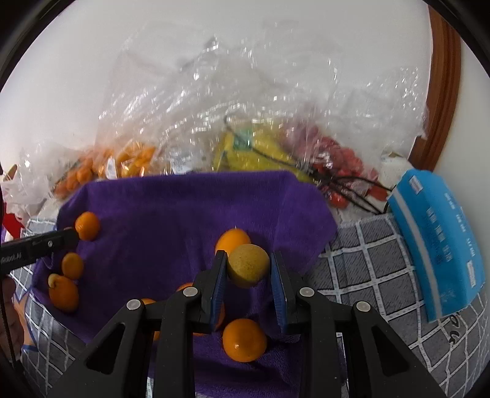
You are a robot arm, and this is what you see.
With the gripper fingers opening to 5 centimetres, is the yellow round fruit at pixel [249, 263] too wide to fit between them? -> No.
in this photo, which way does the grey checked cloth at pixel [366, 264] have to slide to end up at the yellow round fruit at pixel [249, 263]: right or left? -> Left.
